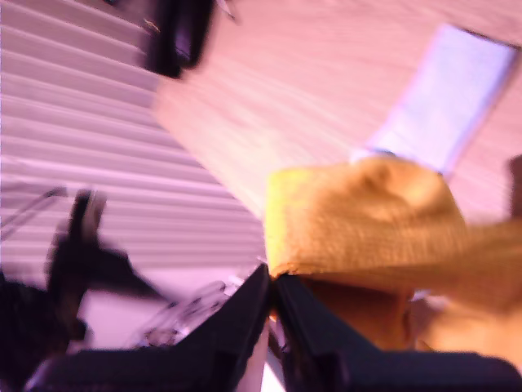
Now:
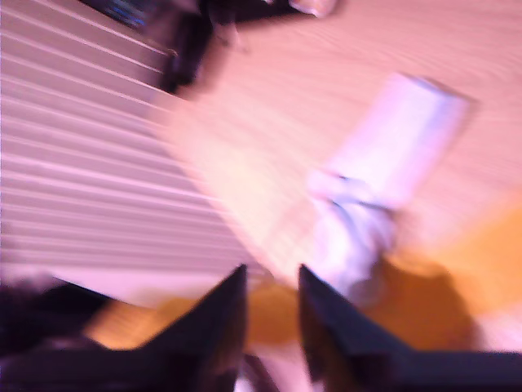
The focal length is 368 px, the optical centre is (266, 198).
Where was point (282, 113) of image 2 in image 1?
[286, 83]
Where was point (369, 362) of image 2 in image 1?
on the gripper
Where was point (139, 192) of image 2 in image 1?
[132, 183]
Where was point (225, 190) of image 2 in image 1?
[228, 174]
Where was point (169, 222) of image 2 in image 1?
[167, 212]
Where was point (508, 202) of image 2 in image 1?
out of view
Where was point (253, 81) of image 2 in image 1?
[248, 51]
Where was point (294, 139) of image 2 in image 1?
[302, 110]
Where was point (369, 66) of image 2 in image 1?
[385, 19]
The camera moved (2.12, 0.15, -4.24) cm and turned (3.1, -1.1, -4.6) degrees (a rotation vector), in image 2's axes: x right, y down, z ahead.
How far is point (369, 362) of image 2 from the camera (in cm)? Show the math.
In image 1: it moves with the camera, so can't triangulate
Estimated depth ≈ 6.5 cm
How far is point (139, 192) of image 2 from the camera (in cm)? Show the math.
In image 1: (132, 183)
Lens distortion: small
Corrected for the turn = (132, 183) rotated by (-3.1, 1.1, 4.6) degrees = (141, 193)
Disparity in x = 141 − 139 = 2 px, too small to triangulate
Estimated depth ≈ 95.8 cm
